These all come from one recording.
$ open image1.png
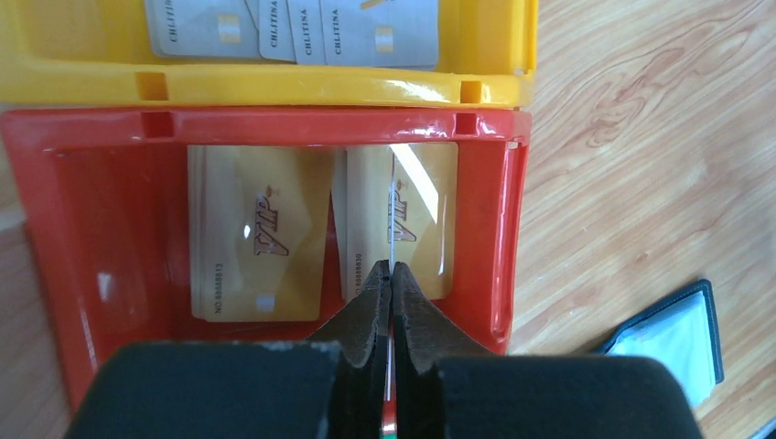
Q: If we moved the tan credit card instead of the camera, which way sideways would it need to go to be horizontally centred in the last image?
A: Right.
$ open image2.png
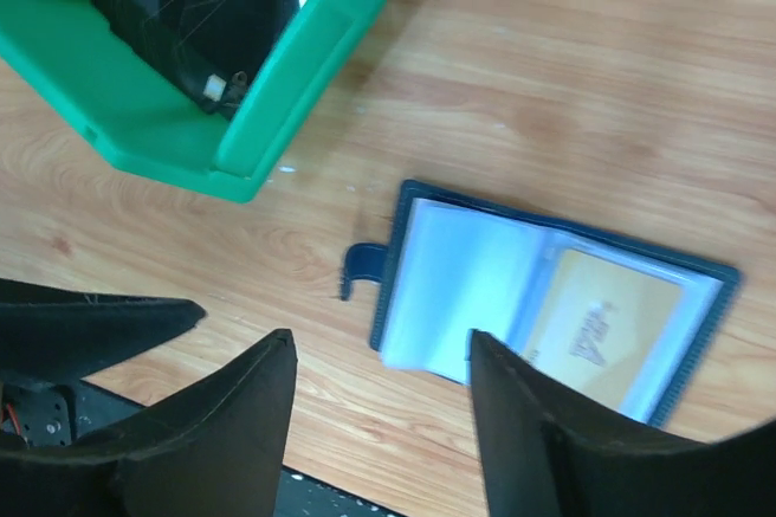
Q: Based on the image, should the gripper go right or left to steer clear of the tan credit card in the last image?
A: Left.
